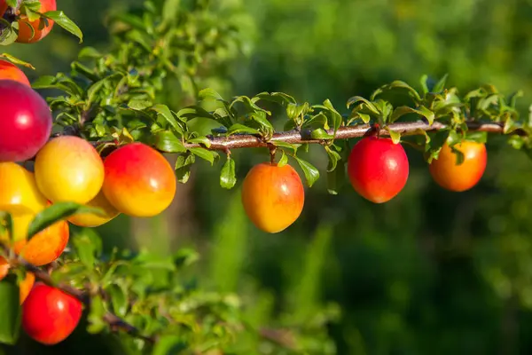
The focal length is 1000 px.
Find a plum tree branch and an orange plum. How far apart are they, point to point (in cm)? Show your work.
Plum tree branch: pixel (341, 133), depth ≈ 45.5 cm
Orange plum: pixel (138, 180), depth ≈ 39.9 cm
Gap across the image ≈ 8.8 cm
Depth gap = 45.5 - 39.9 = 5.6 cm
Total distance = √(gap across the image² + depth gap²) = √(8.8² + 5.6²) = 10.4 cm
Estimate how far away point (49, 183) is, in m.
0.39
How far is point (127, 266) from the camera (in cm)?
51.1
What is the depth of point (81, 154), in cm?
39.3
